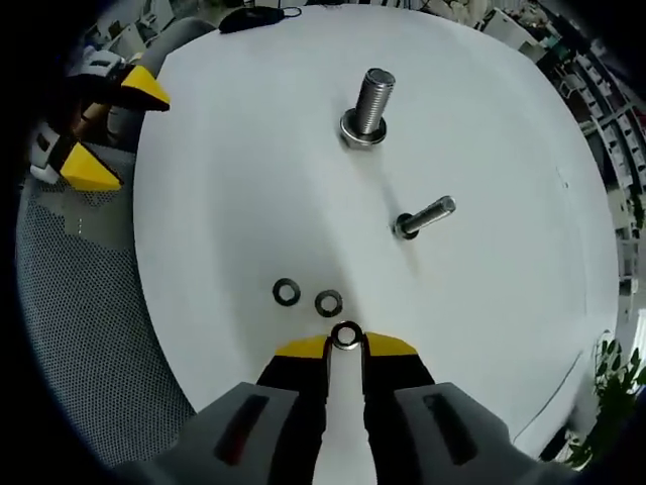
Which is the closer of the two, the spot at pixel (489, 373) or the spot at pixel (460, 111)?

The spot at pixel (489, 373).

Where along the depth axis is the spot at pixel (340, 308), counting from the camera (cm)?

Around 14.1 cm.

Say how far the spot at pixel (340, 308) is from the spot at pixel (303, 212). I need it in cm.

Around 7.2 cm.

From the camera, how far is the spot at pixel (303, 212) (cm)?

Around 14.9 cm.

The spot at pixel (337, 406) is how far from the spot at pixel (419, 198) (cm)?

Around 17.8 cm.

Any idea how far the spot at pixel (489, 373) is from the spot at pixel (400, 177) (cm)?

Around 21.2 cm.

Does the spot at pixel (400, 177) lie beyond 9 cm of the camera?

Yes.

